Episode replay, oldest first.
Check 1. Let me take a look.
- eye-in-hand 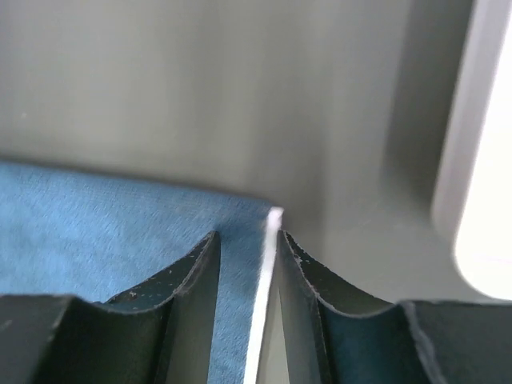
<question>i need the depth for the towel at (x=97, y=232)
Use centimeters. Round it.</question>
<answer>18 centimetres</answer>
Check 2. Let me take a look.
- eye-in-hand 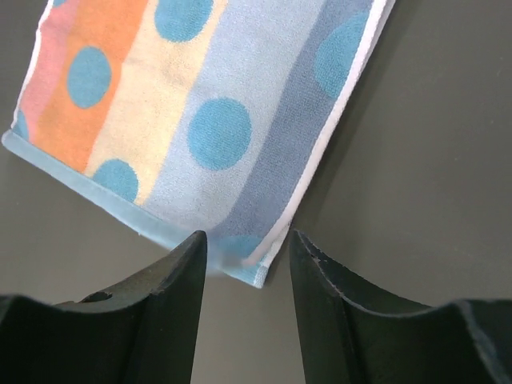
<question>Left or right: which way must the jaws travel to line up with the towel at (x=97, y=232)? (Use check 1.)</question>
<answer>Left</answer>
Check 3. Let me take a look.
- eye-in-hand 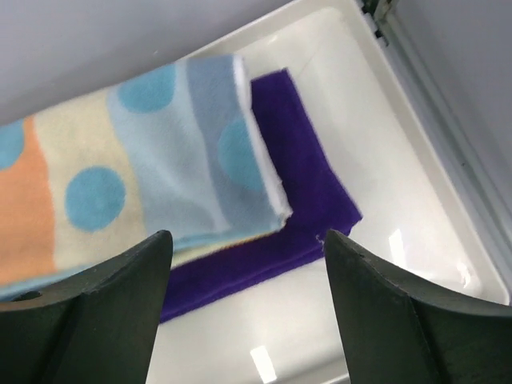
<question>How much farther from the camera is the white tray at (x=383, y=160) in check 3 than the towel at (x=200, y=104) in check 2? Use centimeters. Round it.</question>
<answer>5 centimetres</answer>
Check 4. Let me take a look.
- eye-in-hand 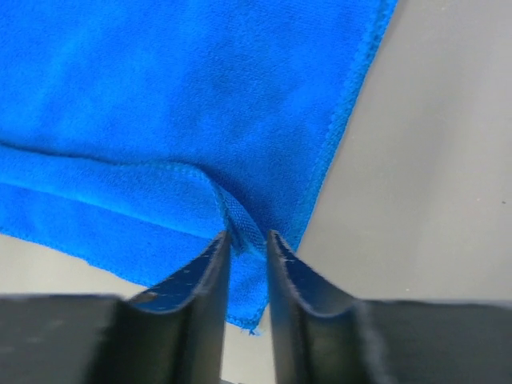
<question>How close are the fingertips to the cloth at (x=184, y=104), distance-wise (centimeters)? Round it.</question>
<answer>8 centimetres</answer>
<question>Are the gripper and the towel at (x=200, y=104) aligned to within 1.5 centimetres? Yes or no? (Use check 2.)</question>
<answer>No</answer>
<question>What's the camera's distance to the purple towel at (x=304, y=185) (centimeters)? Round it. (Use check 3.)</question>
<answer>24 centimetres</answer>
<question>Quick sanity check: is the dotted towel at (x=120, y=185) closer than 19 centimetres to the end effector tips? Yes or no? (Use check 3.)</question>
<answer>Yes</answer>
